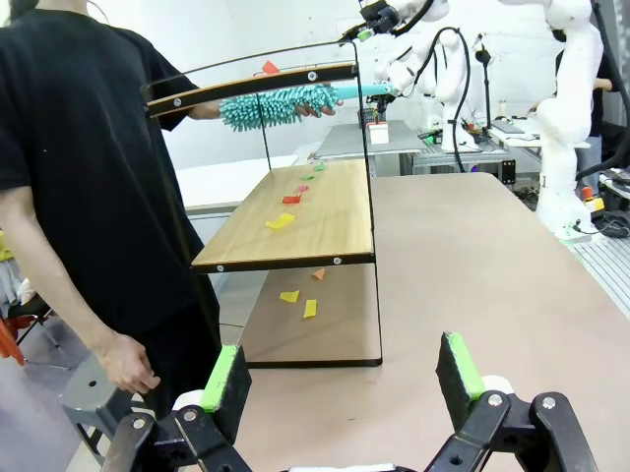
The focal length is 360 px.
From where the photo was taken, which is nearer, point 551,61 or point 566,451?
point 566,451

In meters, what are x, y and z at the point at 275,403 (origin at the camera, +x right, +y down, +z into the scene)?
(-0.048, 0.188, 0.384)

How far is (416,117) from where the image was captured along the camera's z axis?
3154 millimetres

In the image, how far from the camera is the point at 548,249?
0.60 metres

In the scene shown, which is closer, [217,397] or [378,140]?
[217,397]

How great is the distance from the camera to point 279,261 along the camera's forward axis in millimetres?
363

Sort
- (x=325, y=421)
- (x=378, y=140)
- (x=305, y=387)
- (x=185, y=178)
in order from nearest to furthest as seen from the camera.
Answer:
(x=325, y=421)
(x=305, y=387)
(x=185, y=178)
(x=378, y=140)

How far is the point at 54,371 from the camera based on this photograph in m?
1.57

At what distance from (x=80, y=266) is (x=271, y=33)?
335.5 centimetres

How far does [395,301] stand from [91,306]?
0.52 metres

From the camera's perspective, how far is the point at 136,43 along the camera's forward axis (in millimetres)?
610

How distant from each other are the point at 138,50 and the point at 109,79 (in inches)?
5.72

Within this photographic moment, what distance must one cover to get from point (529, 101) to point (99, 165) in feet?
12.61

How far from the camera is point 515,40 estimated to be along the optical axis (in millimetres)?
2778

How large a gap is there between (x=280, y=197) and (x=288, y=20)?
3.28 meters

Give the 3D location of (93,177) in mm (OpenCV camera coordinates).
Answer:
(-359, -103, 491)

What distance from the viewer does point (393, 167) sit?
2.94 metres

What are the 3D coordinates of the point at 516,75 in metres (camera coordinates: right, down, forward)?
(2.030, -1.689, 2.943)

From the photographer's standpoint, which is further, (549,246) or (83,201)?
(549,246)

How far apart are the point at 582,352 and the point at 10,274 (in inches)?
96.41

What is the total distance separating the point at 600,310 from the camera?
16.44 inches

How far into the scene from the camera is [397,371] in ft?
1.34

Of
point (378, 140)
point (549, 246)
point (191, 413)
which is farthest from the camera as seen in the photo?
point (378, 140)
